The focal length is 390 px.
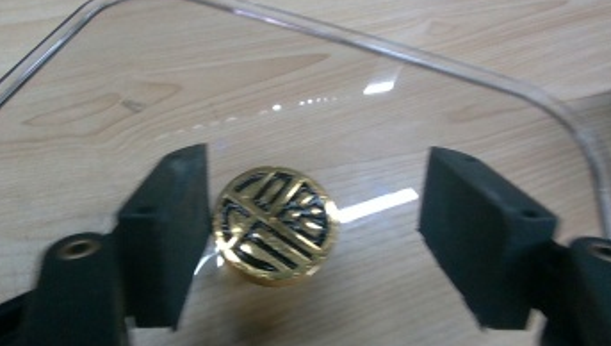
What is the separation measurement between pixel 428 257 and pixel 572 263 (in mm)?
74

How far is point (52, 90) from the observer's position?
0.15 metres

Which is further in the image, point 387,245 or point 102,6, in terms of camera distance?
point 102,6

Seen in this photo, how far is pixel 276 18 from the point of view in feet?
0.65

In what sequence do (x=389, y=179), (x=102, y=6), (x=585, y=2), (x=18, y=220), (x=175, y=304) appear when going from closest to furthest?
1. (x=175, y=304)
2. (x=18, y=220)
3. (x=389, y=179)
4. (x=102, y=6)
5. (x=585, y=2)

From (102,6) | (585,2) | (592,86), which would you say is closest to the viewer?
(102,6)

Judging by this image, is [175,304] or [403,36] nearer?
[175,304]

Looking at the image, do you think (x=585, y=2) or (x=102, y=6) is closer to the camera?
(x=102, y=6)

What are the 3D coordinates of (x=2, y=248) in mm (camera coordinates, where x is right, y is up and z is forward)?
(-96, -24, 116)

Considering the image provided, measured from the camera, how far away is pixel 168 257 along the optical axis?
0.233 feet

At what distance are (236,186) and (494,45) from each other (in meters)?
0.18

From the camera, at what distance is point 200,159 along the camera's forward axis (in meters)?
0.09

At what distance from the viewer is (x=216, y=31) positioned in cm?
18.5

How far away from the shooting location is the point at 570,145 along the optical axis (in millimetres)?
182

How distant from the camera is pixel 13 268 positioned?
11.4 cm

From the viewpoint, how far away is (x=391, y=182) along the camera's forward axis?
0.15 metres

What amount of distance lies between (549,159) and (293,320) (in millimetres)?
133

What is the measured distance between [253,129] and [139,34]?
0.08m

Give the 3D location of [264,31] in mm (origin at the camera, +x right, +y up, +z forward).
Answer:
(-21, 71, 190)

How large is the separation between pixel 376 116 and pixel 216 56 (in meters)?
0.08

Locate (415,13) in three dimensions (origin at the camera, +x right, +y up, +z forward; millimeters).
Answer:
(62, 90, 219)

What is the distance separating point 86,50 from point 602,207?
230mm

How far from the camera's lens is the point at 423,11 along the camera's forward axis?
0.22 meters
